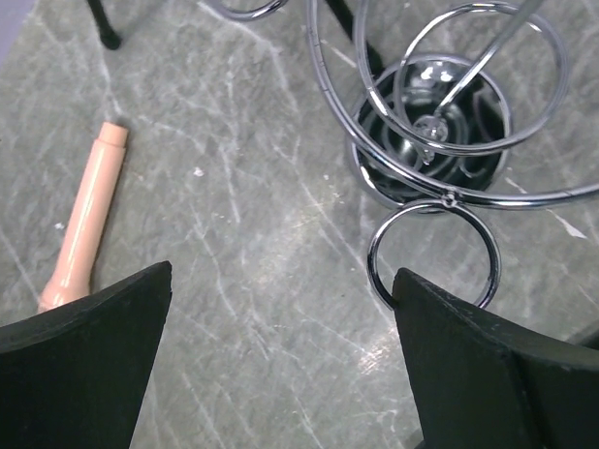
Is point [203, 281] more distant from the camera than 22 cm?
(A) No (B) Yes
B
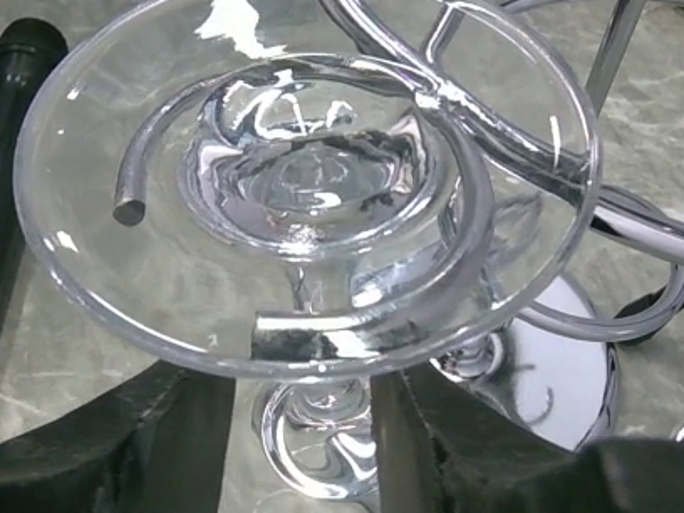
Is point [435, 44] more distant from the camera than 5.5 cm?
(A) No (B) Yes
B
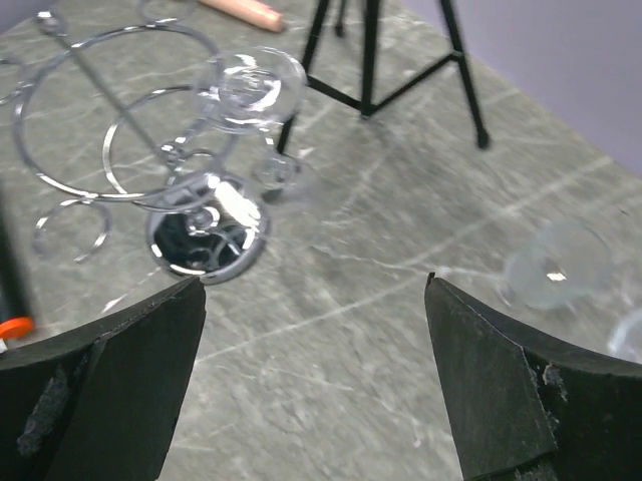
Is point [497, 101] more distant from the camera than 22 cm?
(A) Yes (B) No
A
